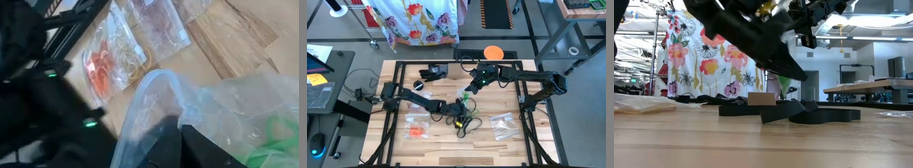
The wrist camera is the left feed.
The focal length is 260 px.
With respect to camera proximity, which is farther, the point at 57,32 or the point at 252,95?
the point at 57,32

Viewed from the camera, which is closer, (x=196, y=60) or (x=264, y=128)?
(x=264, y=128)

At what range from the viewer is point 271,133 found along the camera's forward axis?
10.47 inches

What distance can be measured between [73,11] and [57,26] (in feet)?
0.160

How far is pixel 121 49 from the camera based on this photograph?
472 millimetres

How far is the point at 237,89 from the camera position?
309 mm

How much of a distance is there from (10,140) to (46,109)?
34mm

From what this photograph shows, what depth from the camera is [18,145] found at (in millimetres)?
169

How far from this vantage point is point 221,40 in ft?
1.154

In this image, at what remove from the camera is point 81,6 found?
57.5 cm

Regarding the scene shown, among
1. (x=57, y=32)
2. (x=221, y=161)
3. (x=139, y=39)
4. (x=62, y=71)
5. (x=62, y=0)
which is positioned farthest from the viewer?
(x=62, y=0)

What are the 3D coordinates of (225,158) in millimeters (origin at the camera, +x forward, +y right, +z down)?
(74, 22, 22)

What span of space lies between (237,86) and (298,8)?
0.112m

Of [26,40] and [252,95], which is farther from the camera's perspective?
[252,95]

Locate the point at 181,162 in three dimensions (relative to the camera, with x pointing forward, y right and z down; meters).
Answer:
(0.073, 0.009, 0.022)

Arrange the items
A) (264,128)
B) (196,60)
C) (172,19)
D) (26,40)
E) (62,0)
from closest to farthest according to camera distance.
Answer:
(26,40) → (264,128) → (196,60) → (172,19) → (62,0)

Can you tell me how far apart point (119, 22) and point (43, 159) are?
344 mm

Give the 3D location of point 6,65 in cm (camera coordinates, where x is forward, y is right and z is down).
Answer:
(19.4, -10.5, -1.4)

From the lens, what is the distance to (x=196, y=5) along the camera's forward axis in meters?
0.394

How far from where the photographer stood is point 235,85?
31.5 cm

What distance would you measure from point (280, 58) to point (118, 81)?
0.896 feet

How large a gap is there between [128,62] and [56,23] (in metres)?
0.208

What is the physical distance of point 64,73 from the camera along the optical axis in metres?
0.235
